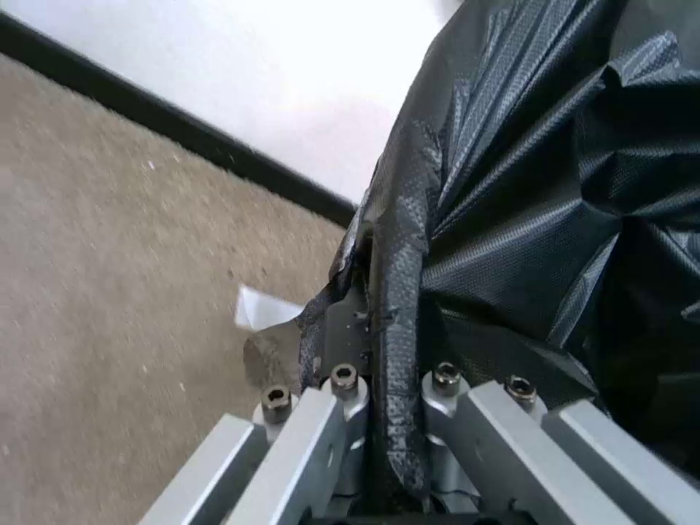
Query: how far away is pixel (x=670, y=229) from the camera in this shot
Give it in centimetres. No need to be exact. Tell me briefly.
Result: Measured from the camera, pixel (x=670, y=229) is 16cm away.
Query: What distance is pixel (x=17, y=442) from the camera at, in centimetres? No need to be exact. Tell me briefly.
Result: Pixel (x=17, y=442) is at a depth of 37cm.
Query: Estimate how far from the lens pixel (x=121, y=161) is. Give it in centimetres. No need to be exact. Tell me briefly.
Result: The scene depth at pixel (x=121, y=161) is 53cm.
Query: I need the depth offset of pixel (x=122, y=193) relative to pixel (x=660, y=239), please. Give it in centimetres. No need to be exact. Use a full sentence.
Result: The camera's distance to pixel (x=122, y=193) is greater than its distance to pixel (x=660, y=239) by 36cm.
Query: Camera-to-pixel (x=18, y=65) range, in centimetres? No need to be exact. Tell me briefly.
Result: The distance from the camera to pixel (x=18, y=65) is 50cm.
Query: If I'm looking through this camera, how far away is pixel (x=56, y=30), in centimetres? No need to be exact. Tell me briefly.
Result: The z-distance from the camera to pixel (x=56, y=30) is 47cm.
